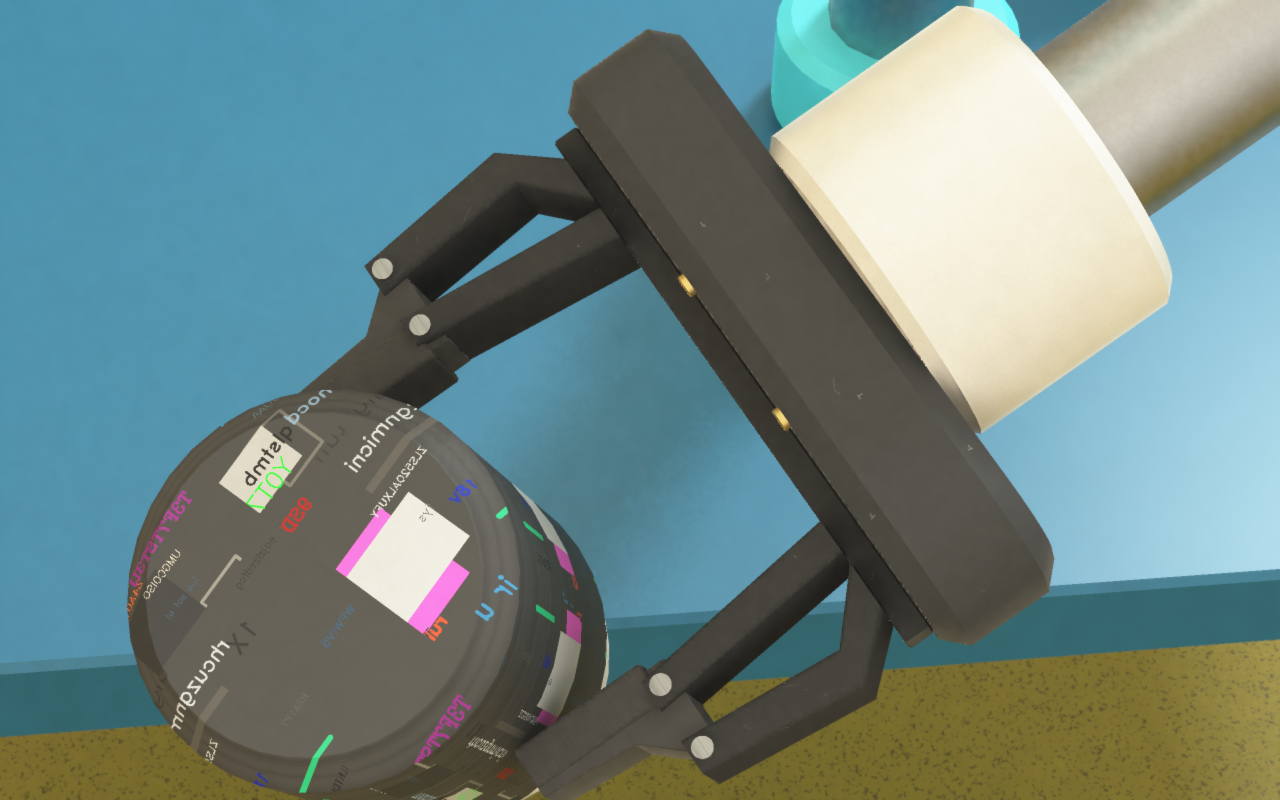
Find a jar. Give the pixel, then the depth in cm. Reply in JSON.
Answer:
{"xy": [359, 606], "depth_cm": 51.3}

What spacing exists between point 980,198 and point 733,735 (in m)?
0.115

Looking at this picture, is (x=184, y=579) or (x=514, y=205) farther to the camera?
(x=514, y=205)

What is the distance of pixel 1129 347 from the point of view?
759 millimetres

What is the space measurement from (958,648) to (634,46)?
0.713ft

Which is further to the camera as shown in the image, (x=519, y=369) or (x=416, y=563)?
(x=519, y=369)

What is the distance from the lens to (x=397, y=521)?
515 millimetres

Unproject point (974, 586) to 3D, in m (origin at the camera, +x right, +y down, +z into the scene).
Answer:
(0.064, 0.036, 0.527)

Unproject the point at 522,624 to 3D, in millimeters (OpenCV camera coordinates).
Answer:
(-22, 42, 518)

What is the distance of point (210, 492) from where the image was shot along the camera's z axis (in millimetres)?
523

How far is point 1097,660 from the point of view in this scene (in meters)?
1.619

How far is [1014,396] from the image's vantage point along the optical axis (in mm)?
550

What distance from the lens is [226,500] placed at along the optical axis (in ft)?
1.714

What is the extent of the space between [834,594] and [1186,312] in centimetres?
14.7

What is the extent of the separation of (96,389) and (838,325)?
27.3cm

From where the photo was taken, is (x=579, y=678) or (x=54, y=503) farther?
(x=54, y=503)

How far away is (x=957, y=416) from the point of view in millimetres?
533

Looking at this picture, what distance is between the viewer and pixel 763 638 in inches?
21.80
